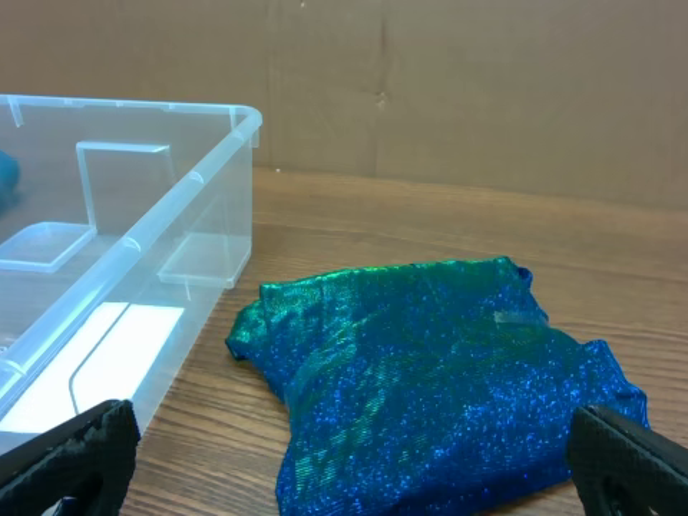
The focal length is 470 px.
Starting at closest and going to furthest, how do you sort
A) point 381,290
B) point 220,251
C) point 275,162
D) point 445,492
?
point 445,492 < point 381,290 < point 220,251 < point 275,162

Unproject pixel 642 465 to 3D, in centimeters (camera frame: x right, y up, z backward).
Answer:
(4.6, -3.2, -7.1)

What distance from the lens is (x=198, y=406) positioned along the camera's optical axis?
0.306m

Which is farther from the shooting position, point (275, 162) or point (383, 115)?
point (275, 162)

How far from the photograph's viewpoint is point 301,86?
596mm

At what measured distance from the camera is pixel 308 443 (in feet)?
0.813

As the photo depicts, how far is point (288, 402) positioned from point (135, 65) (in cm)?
55.0

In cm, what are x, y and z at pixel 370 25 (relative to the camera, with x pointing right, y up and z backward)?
(3.1, 27.3, -54.2)

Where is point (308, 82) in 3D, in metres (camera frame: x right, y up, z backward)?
(-0.044, 0.224, -0.592)

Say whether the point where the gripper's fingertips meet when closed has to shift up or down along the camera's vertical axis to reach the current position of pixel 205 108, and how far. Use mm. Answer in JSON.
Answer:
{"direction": "up", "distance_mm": 167}

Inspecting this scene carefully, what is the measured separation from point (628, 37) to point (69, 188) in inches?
23.99

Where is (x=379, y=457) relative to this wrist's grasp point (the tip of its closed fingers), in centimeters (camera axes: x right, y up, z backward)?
(1.6, -6.5, -13.6)

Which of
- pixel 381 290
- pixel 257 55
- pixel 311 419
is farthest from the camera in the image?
pixel 257 55

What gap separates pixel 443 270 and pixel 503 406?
135mm

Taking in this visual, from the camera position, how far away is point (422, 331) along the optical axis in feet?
1.014

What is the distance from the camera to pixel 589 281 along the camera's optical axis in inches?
16.91

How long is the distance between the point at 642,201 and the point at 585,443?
60.1cm

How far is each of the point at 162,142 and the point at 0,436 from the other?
0.321 meters

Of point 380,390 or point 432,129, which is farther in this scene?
point 432,129

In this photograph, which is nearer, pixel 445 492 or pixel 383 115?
pixel 445 492

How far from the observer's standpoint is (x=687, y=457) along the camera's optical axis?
68 mm

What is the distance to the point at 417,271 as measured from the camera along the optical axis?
0.365 m

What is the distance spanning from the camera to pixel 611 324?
37.8cm

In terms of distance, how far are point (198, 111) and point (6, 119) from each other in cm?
19.1

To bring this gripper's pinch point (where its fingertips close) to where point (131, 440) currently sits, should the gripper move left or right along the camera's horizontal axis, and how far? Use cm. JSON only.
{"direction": "left", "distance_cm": 4.5}

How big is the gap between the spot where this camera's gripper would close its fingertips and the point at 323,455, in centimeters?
15.9

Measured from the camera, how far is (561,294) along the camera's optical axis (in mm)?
412
